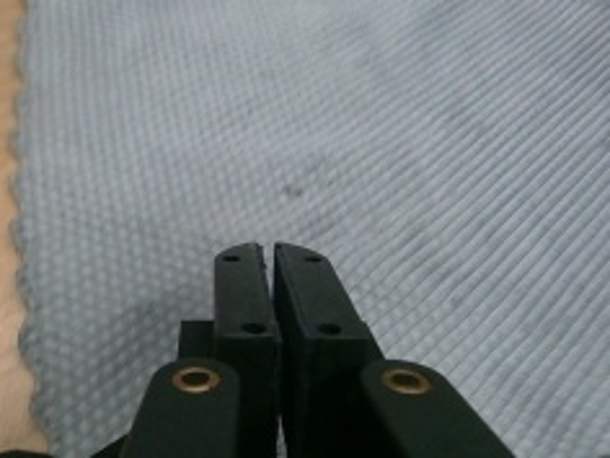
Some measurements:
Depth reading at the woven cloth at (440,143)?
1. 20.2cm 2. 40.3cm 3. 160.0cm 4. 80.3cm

1

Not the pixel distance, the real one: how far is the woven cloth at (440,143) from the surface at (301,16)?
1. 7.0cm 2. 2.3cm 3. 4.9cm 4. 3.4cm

1

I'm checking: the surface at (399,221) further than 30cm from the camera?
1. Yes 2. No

2

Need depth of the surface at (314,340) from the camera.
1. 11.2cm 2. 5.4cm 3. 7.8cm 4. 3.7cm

3

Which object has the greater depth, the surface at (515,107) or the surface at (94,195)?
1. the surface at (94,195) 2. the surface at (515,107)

2

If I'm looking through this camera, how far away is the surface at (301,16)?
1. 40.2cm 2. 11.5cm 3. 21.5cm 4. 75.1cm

3

